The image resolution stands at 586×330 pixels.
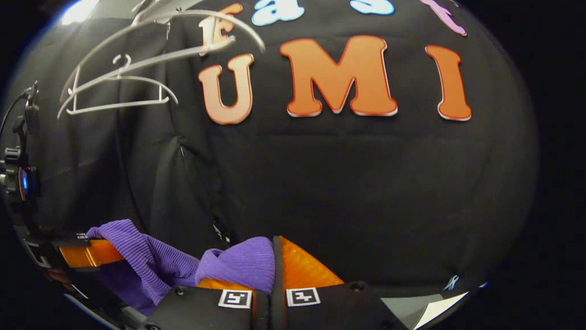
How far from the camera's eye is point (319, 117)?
621 millimetres

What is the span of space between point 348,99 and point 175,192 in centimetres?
100.8

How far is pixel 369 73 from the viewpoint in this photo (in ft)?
1.63

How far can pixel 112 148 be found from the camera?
1.935 feet

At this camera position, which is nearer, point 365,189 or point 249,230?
point 365,189

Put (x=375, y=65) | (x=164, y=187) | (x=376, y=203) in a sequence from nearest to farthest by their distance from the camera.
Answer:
(x=375, y=65), (x=376, y=203), (x=164, y=187)

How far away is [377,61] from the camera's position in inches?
18.55

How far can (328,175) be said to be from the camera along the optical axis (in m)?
0.67

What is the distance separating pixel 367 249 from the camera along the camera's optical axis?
67.8cm

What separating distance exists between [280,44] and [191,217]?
3.682ft

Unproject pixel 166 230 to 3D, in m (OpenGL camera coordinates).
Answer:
(-0.709, -0.445, -0.813)

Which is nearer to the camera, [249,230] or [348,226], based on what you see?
[348,226]

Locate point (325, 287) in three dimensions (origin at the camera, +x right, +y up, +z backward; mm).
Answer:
(19, -68, -71)

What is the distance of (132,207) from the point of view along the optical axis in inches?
28.19

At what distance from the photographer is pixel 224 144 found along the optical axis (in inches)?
33.15

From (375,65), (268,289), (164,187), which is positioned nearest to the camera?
(268,289)

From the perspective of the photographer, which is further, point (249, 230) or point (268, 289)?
point (249, 230)

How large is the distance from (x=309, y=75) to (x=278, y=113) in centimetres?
20.2

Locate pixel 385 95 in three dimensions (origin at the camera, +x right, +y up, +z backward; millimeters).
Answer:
(309, 246, -500)

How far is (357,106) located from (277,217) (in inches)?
24.79

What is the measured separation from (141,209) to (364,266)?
1.22 metres

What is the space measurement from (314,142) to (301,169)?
13.1 cm

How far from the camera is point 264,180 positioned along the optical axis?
792 mm
